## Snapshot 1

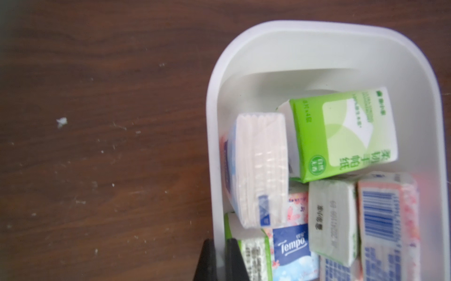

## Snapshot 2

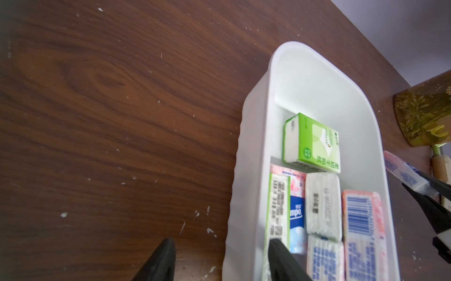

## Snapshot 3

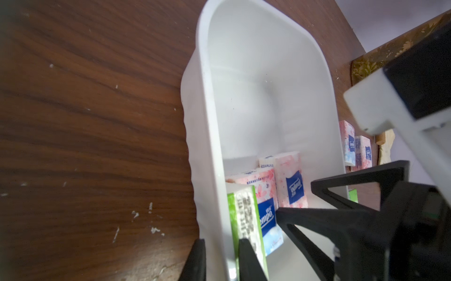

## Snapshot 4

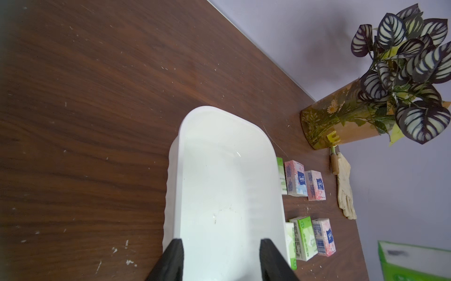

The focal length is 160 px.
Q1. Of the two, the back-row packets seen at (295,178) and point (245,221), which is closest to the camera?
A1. Point (245,221).

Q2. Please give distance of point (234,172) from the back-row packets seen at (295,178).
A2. Around 0.156 m.

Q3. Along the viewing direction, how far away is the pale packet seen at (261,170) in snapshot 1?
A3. Around 0.077 m.

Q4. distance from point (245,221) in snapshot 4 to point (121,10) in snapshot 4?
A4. Around 0.342 m.

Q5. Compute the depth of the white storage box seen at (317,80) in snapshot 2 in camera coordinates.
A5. Around 0.173 m.

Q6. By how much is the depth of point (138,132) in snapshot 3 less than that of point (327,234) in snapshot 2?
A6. 0.021 m.

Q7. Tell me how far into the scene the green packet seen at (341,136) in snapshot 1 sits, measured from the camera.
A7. Around 0.102 m.

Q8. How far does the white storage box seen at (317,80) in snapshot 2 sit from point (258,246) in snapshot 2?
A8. Around 0.170 m.

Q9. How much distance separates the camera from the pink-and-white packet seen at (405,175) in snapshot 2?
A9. Around 0.253 m.

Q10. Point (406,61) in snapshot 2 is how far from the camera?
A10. Around 0.444 m.

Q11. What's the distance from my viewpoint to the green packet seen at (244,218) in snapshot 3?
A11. Around 0.102 m.

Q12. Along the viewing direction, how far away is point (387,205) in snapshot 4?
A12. Around 0.585 m.

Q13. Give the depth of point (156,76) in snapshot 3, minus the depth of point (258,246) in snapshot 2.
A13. 0.040 m.

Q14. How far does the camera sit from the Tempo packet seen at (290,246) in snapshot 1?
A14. Around 0.125 m.

